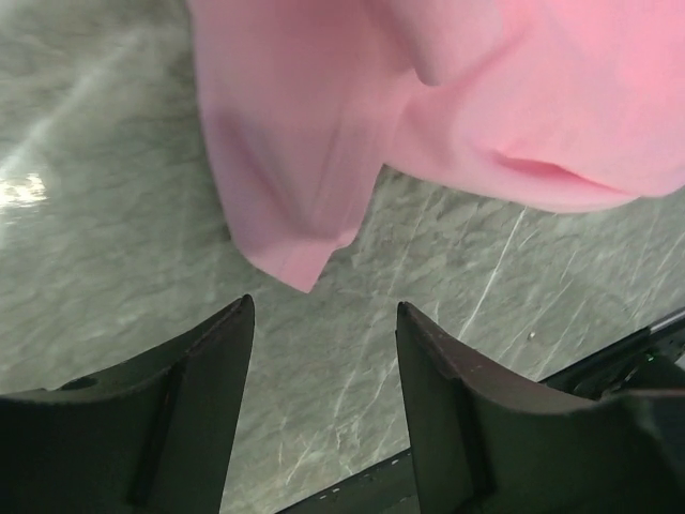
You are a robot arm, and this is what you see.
1. Estimate how far from the lens pixel [643, 263] is. No need to be exact.
about 356 millimeters
2. Estimate how far from the lens pixel [163, 187] is. No need to be exact.
about 155 millimeters
3. Estimate how far from the lens pixel [526, 72] is. No need to be exact.
about 161 millimeters
4. Estimate how far from the lens pixel [442, 81] is. No need to be exact.
about 112 millimeters
5. Estimate how far from the lens pixel [106, 381] is. No need to be exact.
about 75 millimeters
6. Estimate how far from the lens pixel [436, 40] is. No need to be exact.
about 106 millimeters
7. the camera and pixel [125, 322] more than 100 millimeters apart? True or false?
true
